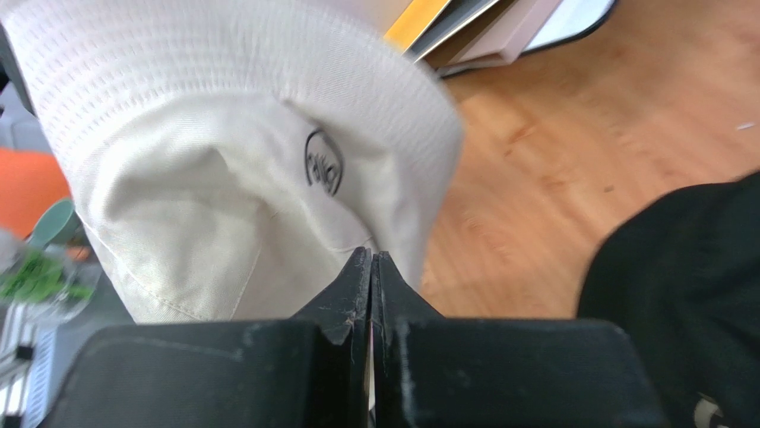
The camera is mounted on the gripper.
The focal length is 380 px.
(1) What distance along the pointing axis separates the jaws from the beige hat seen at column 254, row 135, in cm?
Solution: ~4.9 cm
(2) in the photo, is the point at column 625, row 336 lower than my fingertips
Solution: yes
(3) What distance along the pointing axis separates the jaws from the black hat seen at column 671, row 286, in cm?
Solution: ~1.3 cm
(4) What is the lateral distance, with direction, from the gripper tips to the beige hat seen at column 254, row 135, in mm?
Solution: 52 mm to the left
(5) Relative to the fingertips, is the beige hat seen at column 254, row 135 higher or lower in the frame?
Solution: higher
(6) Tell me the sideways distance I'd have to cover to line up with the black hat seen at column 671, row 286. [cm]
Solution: 15.3 cm to the right
